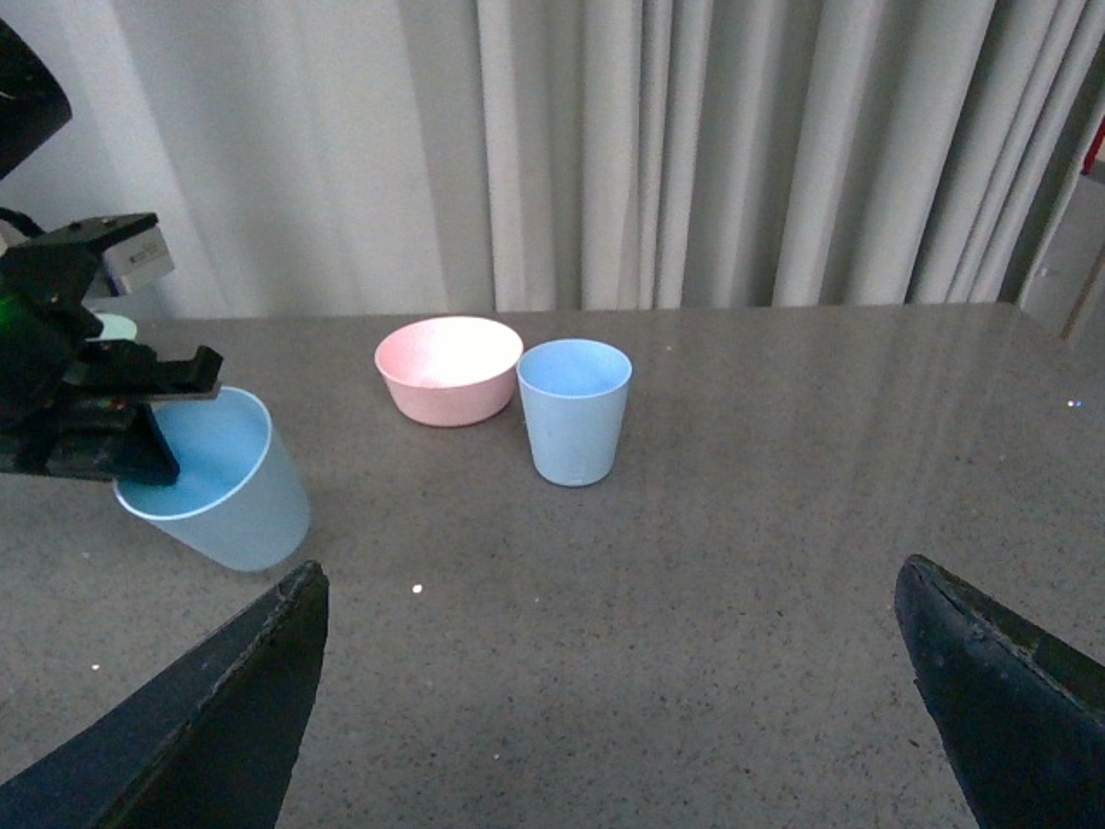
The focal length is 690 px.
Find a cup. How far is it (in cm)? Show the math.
Location: (574, 380)
Edges: (574, 339), (574, 486)
Apparent size = 486 - 339 = 147 px
Physical size: about 10.5 cm
Depth = focal length * physical size / apparent size = 690 * 10.5 / 147 = 49.3 cm
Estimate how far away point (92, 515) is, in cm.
46.2
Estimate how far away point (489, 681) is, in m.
0.354
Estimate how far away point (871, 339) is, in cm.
67.1
